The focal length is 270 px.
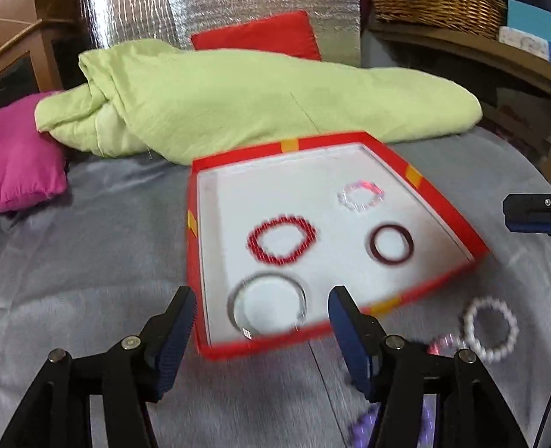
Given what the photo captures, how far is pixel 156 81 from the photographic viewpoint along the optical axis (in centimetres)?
31.8

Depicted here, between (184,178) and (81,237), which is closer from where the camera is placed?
(81,237)

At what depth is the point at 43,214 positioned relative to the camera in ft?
1.14

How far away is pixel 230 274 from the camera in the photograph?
23.4 cm

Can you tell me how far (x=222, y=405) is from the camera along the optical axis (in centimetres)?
14.9

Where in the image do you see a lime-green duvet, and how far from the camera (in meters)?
(252, 99), 0.354 meters

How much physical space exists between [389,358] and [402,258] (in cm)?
17.8

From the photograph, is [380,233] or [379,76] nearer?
[380,233]

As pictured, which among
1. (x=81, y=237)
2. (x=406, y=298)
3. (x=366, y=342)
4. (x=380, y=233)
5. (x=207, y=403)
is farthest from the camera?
(x=81, y=237)

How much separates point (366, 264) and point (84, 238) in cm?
34.9

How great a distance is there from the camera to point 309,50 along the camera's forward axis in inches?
29.45

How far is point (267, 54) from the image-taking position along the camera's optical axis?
0.38 m

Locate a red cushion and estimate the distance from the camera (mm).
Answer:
(256, 35), 708 mm

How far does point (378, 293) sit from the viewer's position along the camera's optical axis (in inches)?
8.10

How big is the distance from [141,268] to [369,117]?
395mm

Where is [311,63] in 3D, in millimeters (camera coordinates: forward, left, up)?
(393, -66, 276)

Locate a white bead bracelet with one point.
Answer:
(491, 329)

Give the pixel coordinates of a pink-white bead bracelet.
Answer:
[361,195]

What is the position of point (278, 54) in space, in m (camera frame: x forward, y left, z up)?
(0.387, -0.008, 0.289)

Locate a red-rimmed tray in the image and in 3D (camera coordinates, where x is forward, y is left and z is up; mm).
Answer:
(192, 237), at (243, 79, -13)

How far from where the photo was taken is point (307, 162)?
1.189 ft

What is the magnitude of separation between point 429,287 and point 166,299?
0.23m

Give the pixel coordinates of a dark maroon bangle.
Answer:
(390, 243)
